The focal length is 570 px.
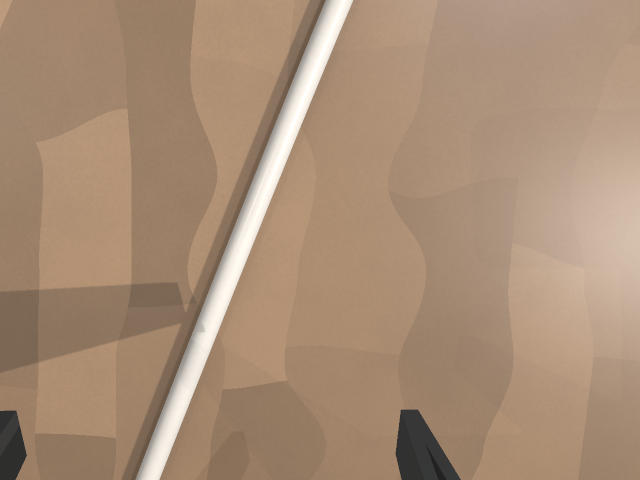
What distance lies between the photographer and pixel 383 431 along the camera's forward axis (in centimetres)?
15.4

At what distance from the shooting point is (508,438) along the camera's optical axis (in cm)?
15.8

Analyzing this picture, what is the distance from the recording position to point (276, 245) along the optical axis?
0.468ft

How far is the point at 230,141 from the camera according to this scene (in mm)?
137

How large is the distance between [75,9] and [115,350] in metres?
0.08

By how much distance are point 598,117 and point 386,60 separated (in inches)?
2.15

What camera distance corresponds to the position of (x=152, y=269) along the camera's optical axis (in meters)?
0.14

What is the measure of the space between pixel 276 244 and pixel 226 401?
4.3 centimetres

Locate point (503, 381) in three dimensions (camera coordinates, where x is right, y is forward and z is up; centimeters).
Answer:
(4.8, 15.5, -3.7)

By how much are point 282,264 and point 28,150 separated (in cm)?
6.7

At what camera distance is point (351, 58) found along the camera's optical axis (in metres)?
0.14

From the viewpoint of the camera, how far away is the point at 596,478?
16.2 centimetres

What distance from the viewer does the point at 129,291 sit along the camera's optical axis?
141 millimetres

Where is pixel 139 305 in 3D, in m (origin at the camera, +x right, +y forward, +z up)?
(-0.045, 0.141, -0.016)

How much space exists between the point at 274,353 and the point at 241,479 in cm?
3.6

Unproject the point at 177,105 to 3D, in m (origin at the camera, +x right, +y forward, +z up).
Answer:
(-0.034, 0.135, 0.032)

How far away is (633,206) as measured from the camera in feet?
0.49
